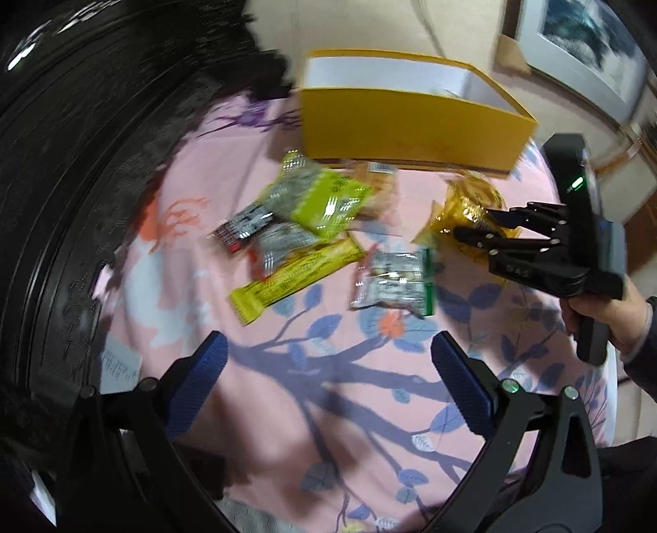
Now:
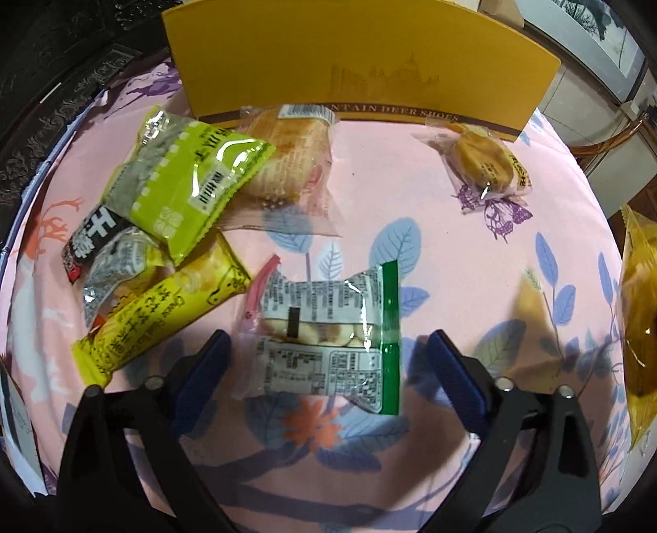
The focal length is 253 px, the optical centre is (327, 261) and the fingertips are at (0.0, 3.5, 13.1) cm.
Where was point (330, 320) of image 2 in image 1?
[403, 270]
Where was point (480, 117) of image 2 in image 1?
[480, 165]
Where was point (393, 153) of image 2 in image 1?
[426, 190]
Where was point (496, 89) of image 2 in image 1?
[490, 147]
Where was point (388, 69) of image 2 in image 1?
[425, 142]
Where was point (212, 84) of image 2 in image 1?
[324, 141]
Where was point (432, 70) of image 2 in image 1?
[452, 142]
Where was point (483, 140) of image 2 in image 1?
[478, 181]
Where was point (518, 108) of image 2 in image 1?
[506, 158]
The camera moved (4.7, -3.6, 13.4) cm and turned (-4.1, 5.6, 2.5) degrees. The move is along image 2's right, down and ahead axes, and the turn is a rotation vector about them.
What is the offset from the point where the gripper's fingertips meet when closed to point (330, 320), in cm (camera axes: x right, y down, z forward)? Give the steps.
Same point in image 1: (403, 270)
Lens distortion: small
Without the rotation = (403, 270) rotated by (4.1, -5.6, -2.5) degrees = (377, 249)
Shift in y = 249 - 320 = -71 px
Pixels from centre = 249 - 261 = -12 px
Depth = (focal length * move down - pixels from centre * move ahead) / shift = (253 * (-3.6) - (-12) * 13.4) / (-71) = (-910.8 - (-160.8)) / (-71) = -750 / (-71) = 10.6 cm
Right of the camera = (x - centre x) * depth / focal length = (330 - 327) * 10.6 / 253 = 0.1 cm
Down from the camera = (y - centre y) * depth / focal length = (320 - 261) * 10.6 / 253 = 2.5 cm
Offset = (right, down, depth) - fingertips = (0.1, 2.5, 10.6) - (0.0, 3.5, 13.1) = (0.1, -1.0, -2.5) cm
Between the fingers? maybe
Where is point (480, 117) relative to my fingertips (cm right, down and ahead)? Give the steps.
Same point in image 1: (480, 165)
Lens distortion: too large to triangulate
Estimated depth ~ 17.6 cm
Right of the camera ~ 14.3 cm
Down from the camera ~ -13.4 cm
Offset = (right, down, depth) - fingertips = (14.3, -13.4, 17.6) - (0.0, 3.5, 13.1) = (14.3, -16.9, 4.5) cm
Between the fingers? no
